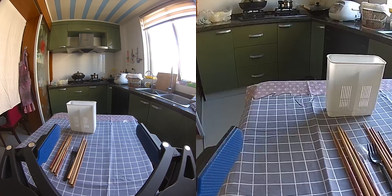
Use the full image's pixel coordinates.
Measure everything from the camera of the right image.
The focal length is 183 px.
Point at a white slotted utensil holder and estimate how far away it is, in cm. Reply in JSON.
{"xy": [355, 86], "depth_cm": 45.1}
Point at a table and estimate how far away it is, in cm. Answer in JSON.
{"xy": [284, 150], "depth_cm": 36.8}
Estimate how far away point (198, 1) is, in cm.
168.6
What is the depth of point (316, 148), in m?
0.378
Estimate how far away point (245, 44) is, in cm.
172.1
